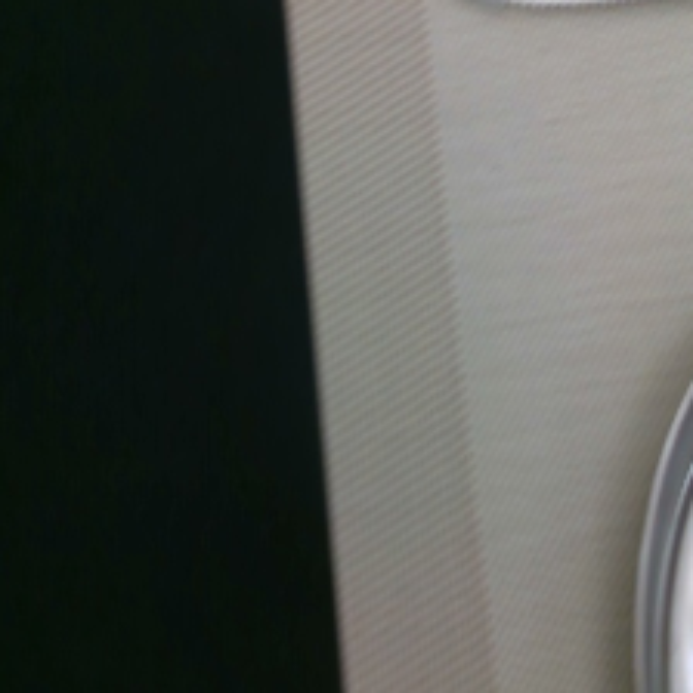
How far does pixel (524,465) lie from the point of view of this shot? Use mm.
220 millimeters

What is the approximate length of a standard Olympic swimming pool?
50 metres

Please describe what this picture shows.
The picture shows a pale, finely textured woven surface with a ribbed border beside a very dark area on the left, with parts of rimmed objects visible at the top right and lower right edges.

At what distance from the camera does the placemat near (527,310) appear? Use mm.
225 millimeters

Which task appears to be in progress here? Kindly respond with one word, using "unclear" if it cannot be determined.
Unclear

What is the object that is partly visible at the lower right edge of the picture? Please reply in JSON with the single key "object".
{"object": "round item with a silver-grey rim and a white interior"}

I want to know how far pixel (524,465) is from the placemat near (527,310). Use mm.
31 millimeters

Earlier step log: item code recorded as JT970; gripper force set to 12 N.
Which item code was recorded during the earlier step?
JT970

